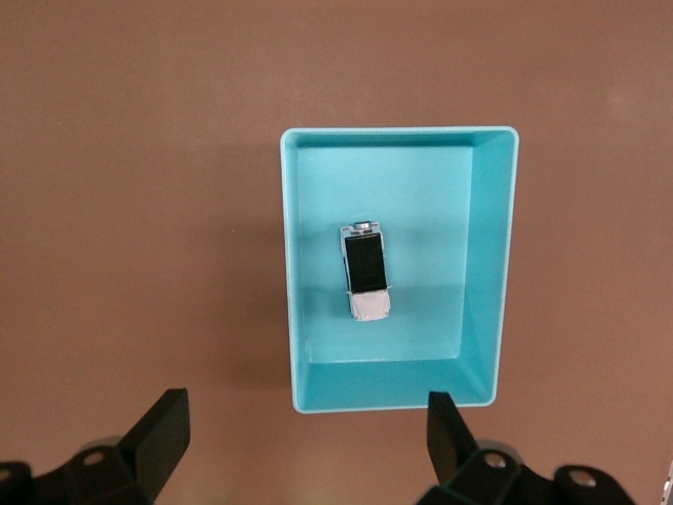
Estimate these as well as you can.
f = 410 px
Q1. Camera view: the turquoise bin near (x=435, y=186) left or right of the gripper?
(A) right (B) left
A1. A

Q2. Given the gripper's current pointing direction, how far ahead of the fingertips is the turquoise bin near (x=435, y=186)?
(A) 63.2 cm (B) 36.6 cm
A2. B

Q3. Is moving up or moving down in the wrist cam view what aims the gripper at the turquoise bin near (x=435, y=186)?
(A) up (B) down
A3. A

